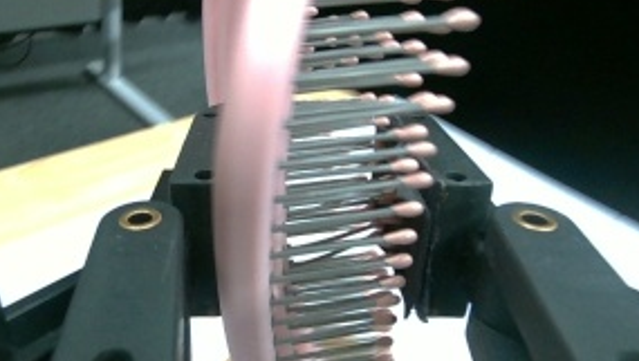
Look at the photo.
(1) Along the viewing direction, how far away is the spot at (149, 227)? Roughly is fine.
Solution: The spot at (149, 227) sits about 7 cm away.
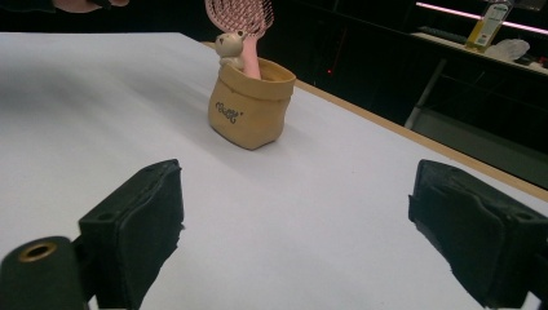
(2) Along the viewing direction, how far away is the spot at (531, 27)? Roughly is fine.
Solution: The spot at (531, 27) sits about 121 cm away.
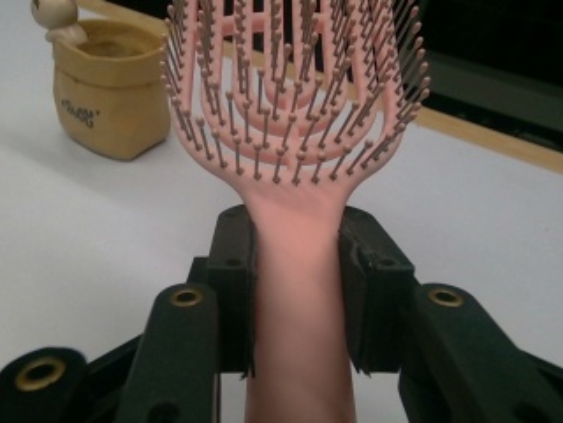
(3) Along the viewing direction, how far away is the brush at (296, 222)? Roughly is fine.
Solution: The brush at (296, 222) sits about 9 cm away.
